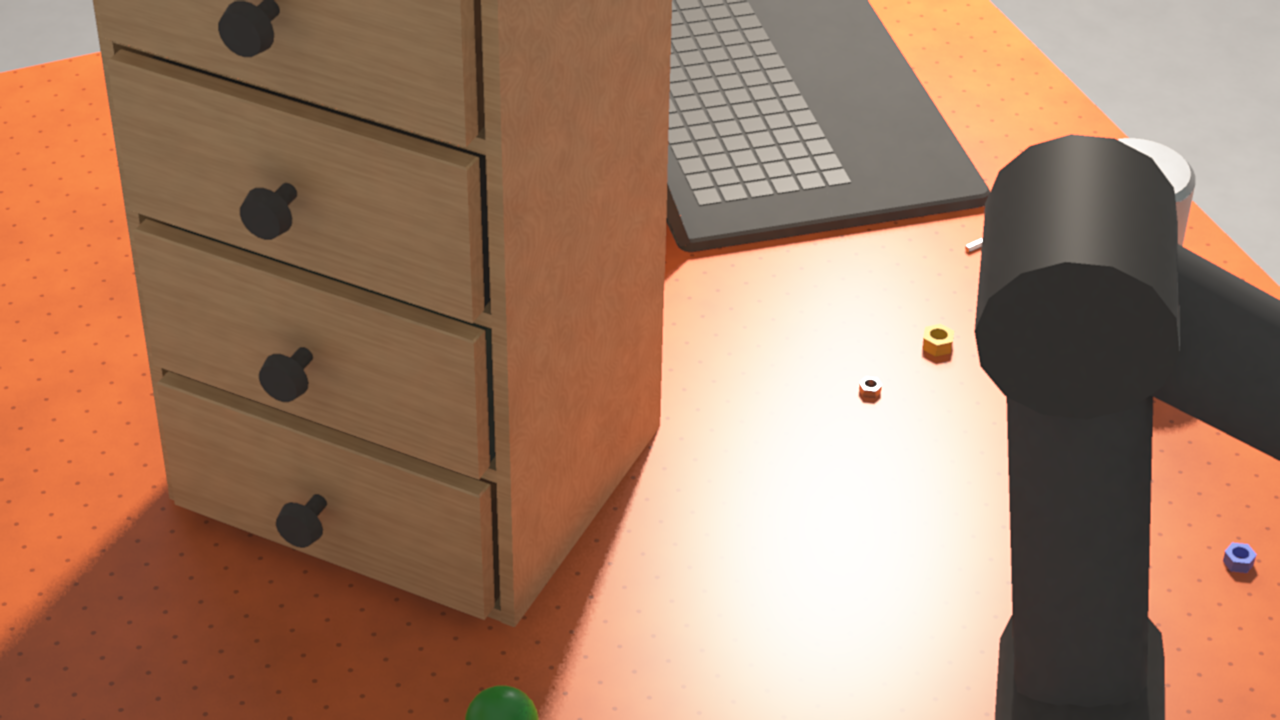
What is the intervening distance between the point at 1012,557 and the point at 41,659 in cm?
59.2

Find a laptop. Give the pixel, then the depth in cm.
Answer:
[800, 125], 174.0 cm

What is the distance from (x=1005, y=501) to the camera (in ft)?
4.787

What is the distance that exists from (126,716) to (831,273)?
1.888 feet

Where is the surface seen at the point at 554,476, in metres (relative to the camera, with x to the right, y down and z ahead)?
(-0.049, 0.066, 1.359)

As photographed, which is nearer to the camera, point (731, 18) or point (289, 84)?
point (289, 84)

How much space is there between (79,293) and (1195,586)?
2.453 ft

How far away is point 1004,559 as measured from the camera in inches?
55.95

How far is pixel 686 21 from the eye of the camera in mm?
1845

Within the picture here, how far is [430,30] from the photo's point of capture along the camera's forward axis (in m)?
1.116

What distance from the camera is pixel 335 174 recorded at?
3.943ft

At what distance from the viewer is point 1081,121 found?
69.72 inches

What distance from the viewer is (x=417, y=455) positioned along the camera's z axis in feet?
4.275

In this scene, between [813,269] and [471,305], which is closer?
[471,305]

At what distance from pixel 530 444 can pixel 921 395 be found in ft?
1.078

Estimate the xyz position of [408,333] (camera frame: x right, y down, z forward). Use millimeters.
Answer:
(-121, -14, 1248)

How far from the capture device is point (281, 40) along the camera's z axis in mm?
1163
